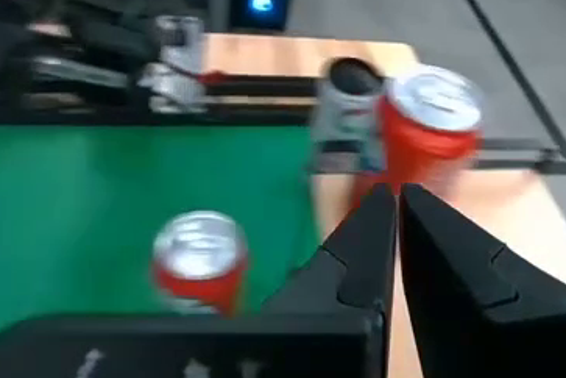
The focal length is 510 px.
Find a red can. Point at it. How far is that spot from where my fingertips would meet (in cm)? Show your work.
Where the fingertips would meet: pixel (406, 207), depth ≈ 10.9 cm
Red can: pixel (198, 249), depth ≈ 34.6 cm
Ahead = object depth − fingertip depth = 34.6 − 10.9 = 23.7 cm
Right of the fingertips ≈ -11.9 cm
Down from the fingertips ≈ 6.9 cm
Total distance = √(ahead² + right² + down²) = √(23.7² + (-11.9)² + 6.9²) = 27.4 cm
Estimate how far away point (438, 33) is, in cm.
247.4
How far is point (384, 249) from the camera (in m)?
0.07
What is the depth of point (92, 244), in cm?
46.1
